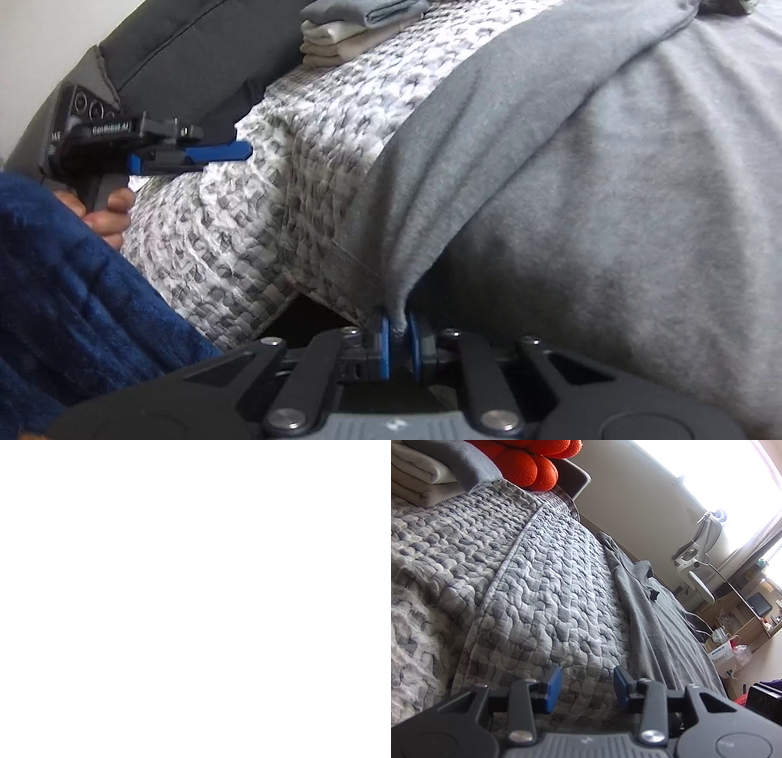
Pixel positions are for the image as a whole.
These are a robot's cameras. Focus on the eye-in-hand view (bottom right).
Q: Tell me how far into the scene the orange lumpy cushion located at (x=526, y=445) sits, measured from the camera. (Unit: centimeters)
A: approximately 50.7 cm
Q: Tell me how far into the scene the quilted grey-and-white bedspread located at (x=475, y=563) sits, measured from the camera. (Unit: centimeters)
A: approximately 24.3 cm
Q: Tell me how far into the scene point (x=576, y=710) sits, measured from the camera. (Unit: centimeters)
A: approximately 22.8 cm
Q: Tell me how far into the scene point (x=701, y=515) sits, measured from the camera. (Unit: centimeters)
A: approximately 221.8 cm
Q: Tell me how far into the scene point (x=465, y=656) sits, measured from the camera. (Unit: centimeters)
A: approximately 18.1 cm
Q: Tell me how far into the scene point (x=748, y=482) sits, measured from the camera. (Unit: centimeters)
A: approximately 193.1 cm
